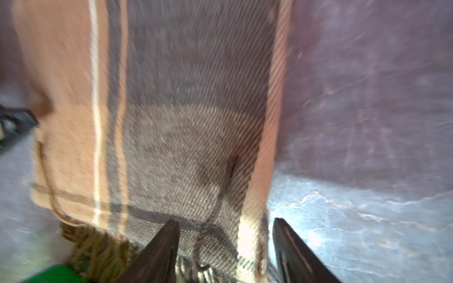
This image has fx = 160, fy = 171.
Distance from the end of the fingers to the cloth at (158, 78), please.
10.5 cm
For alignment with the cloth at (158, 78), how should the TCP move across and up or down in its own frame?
left: 4.8 cm / up: 7.4 cm
